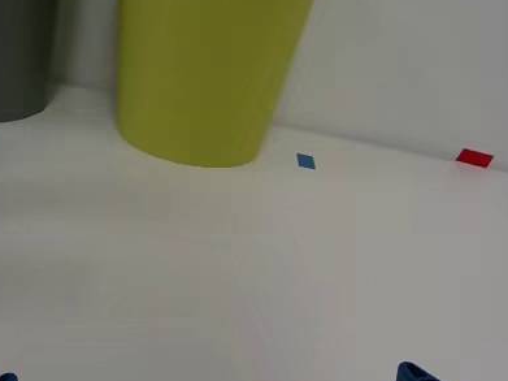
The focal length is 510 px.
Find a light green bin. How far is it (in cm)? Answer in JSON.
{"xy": [213, 7], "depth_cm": 41.1}
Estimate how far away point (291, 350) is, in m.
0.304
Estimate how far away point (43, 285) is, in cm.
31.0
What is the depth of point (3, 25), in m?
0.450
